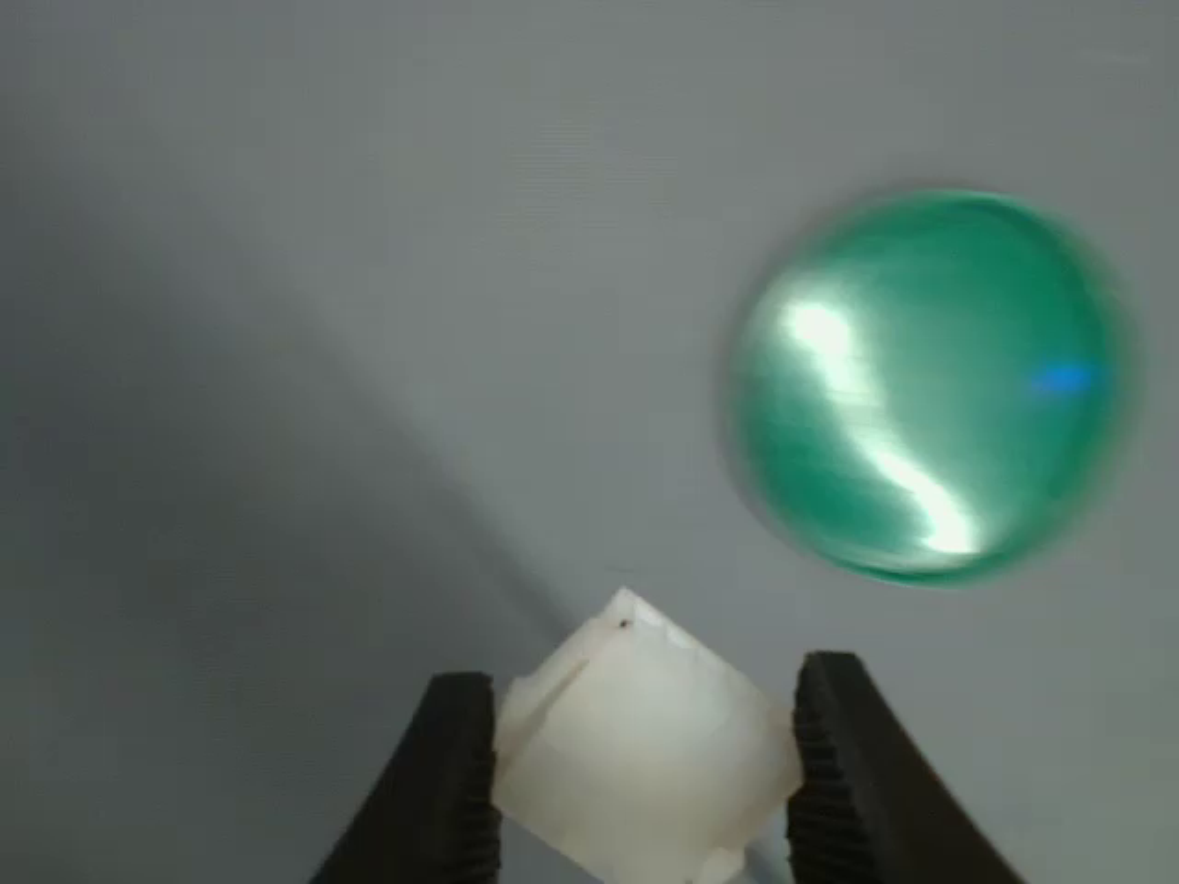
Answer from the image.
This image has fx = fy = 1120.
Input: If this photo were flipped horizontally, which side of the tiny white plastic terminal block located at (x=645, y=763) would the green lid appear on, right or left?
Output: left
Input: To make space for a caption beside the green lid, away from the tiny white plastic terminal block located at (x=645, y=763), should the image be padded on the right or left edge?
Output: right
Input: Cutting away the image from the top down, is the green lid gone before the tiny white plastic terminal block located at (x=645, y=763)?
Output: yes
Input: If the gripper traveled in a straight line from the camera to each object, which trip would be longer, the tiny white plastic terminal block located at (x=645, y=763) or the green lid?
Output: the green lid
